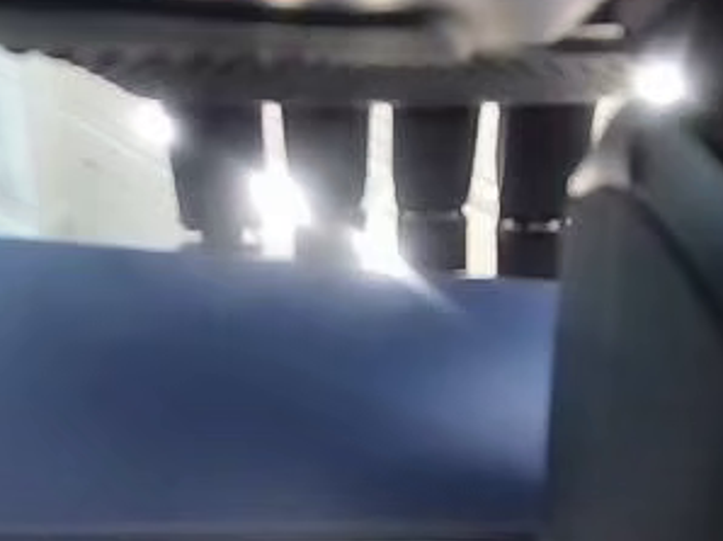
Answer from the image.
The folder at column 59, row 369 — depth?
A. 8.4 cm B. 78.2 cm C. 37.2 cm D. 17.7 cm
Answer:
A.
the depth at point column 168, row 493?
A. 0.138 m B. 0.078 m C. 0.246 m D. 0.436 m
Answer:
B.
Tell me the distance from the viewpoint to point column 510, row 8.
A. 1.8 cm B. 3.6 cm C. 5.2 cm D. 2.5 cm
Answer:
C.
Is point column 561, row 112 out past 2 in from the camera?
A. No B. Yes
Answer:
B.
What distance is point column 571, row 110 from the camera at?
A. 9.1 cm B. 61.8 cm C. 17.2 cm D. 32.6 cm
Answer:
A.
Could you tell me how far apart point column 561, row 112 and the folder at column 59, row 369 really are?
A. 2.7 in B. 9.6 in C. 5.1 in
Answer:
A.
